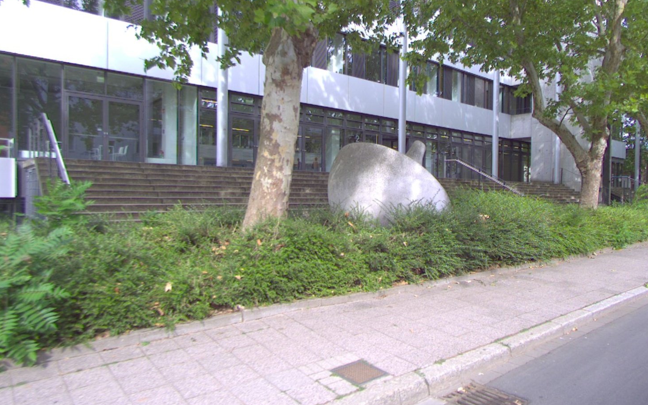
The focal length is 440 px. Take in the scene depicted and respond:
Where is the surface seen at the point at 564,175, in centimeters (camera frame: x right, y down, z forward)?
(1603, -171, 2830)

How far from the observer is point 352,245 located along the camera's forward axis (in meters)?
5.83

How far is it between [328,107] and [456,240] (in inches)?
622

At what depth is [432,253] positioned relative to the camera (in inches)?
258

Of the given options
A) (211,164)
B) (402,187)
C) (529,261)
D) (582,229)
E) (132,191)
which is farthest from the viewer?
(211,164)

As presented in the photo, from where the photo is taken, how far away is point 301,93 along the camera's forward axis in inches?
222

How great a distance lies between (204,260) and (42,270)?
1707 millimetres

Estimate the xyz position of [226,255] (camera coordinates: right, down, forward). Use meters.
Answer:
(-1.05, 0.55, 4.87)

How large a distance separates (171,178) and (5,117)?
554 inches

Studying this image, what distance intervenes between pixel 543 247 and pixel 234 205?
6003 millimetres

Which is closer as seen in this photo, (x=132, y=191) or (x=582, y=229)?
(x=582, y=229)

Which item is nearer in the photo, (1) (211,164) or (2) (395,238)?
(2) (395,238)

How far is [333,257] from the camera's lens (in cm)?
548

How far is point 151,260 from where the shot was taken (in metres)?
4.87

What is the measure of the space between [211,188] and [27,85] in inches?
556

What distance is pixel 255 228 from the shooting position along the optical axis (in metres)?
5.24

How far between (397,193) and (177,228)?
3558mm

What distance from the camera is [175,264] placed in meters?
4.73

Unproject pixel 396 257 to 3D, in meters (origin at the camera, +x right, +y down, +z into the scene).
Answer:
(1.02, 0.74, 6.16)

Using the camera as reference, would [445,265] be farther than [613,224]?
No

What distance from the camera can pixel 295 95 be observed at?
5536mm

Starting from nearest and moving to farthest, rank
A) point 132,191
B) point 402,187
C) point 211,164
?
point 402,187 → point 132,191 → point 211,164

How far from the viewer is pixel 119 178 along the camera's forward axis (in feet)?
37.2
